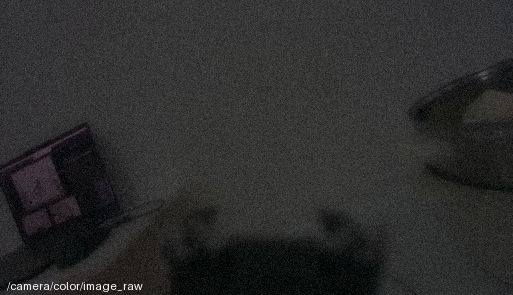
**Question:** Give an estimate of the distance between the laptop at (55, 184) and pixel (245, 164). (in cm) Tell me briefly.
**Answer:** Roughly 55.1 cm.

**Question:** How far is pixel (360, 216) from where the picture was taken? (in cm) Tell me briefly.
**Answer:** Its depth is about 57.8 cm.

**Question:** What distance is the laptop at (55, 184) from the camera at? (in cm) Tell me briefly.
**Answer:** I'd say 74.4 cm.

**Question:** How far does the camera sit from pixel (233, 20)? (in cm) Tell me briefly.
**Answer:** Somewhere near 60.8 cm.

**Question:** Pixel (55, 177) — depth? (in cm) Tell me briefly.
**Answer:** Looks like 74.2 cm.

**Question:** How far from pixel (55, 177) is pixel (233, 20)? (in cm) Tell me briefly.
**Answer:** About 65.7 cm, straight-line.

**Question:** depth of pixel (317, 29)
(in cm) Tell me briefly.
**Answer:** Looks like 58.7 cm.

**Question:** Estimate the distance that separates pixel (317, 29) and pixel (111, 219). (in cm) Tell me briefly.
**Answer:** I'd say 64.8 cm.

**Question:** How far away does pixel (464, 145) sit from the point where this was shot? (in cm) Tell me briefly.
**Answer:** Depth: 27.5 cm.

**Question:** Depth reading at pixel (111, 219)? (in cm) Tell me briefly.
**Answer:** It's roughly 62.0 cm from the lens.

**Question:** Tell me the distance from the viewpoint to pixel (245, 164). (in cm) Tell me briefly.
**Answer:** About 67.6 cm.

